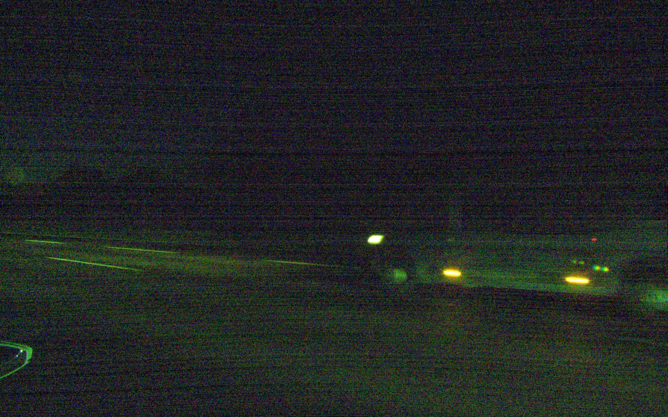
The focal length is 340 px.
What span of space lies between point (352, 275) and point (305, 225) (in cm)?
1280

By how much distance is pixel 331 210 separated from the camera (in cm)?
2116

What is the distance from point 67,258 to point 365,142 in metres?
14.5

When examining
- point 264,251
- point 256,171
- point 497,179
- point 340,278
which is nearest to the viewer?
point 497,179

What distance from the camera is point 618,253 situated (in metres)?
5.14

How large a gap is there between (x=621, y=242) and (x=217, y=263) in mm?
10620

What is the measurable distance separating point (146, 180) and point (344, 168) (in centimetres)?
3012

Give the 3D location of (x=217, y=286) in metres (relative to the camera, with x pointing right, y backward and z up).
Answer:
(-2.65, -7.76, -1.57)

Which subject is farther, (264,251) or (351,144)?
(351,144)

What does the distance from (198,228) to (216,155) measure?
7.25m

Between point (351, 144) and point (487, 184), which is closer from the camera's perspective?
point (487, 184)

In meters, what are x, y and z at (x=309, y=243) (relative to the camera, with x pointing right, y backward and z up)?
(-1.31, -17.90, -1.46)

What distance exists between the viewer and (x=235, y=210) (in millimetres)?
23469

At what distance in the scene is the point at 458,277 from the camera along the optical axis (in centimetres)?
642

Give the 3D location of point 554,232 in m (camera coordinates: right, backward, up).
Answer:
(3.59, -5.57, -0.28)

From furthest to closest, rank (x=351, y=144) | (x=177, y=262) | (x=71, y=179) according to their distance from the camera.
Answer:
(x=71, y=179) > (x=351, y=144) > (x=177, y=262)

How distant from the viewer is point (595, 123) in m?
14.1

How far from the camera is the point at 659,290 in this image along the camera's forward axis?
4870mm

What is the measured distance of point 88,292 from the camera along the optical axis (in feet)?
23.5

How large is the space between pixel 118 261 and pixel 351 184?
1109 cm

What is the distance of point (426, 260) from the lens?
666cm

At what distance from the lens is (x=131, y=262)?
39.6 ft

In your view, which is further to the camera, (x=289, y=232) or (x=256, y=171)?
(x=256, y=171)
